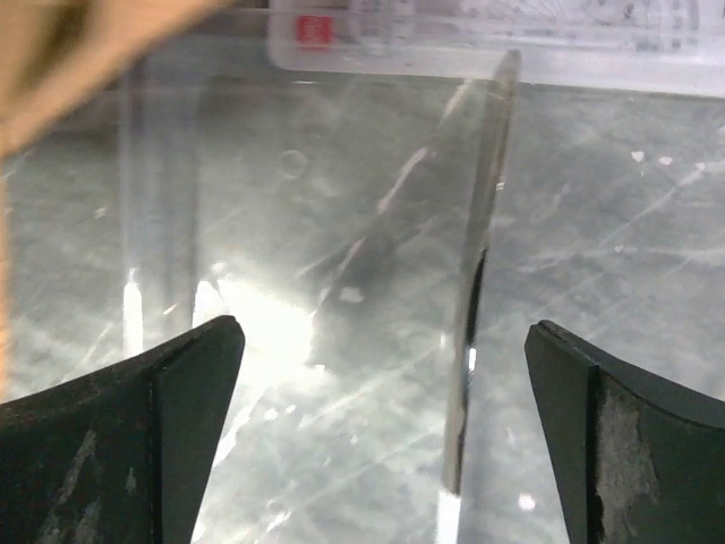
Prompt: The point at (x=281, y=135) is less than 50 cm from camera, true? Answer yes or no.
Response: Yes.

Prompt: Estimate depth: the point at (x=453, y=197). A rough figure will do. Reply in plain English.
Response: The point at (x=453, y=197) sits about 19 cm away.

Prompt: Find the depth of the point at (x=450, y=305). A rough figure will do. Reply in plain English.
Response: Its depth is about 19 cm.

Prompt: Let me know the depth of the point at (x=562, y=133). A rough figure will do. Reply in plain English.
Response: Depth: 18 cm.

Prompt: Say the depth of the point at (x=477, y=340). A rough figure will do. Reply in plain English.
Response: 19 cm, roughly.

Prompt: Guess how far the point at (x=641, y=272) is from the lens. A rough figure will do. Reply in plain English.
Response: Around 18 cm.

